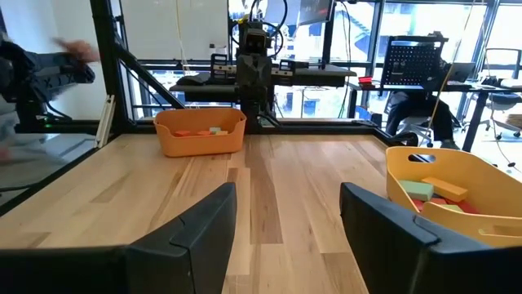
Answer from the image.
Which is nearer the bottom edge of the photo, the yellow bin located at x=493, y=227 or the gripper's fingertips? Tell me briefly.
The yellow bin located at x=493, y=227 is nearer the bottom of the photo than the gripper's fingertips.
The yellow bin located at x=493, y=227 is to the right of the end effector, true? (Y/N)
Y
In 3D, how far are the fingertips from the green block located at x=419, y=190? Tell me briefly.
390mm in a straight line.
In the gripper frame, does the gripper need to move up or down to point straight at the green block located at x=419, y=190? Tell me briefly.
Move down.
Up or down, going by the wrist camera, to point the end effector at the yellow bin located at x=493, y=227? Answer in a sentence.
Head down to aim at the yellow bin located at x=493, y=227.
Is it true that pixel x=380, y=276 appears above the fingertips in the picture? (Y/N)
N.
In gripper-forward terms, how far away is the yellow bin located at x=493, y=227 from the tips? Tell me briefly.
About 135mm along the axis.
